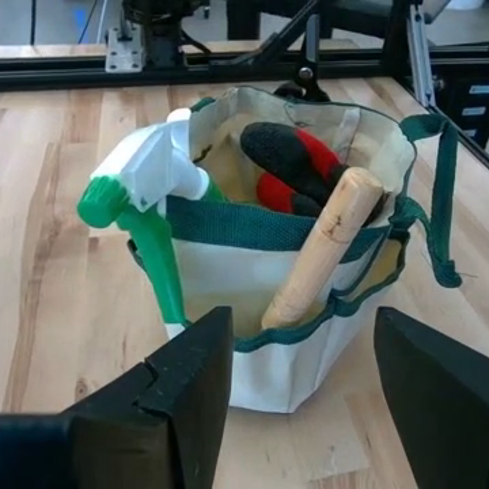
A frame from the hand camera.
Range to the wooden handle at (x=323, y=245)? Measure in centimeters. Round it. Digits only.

18

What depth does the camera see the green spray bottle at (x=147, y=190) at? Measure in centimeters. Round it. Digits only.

17

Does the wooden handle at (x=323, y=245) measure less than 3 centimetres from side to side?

yes

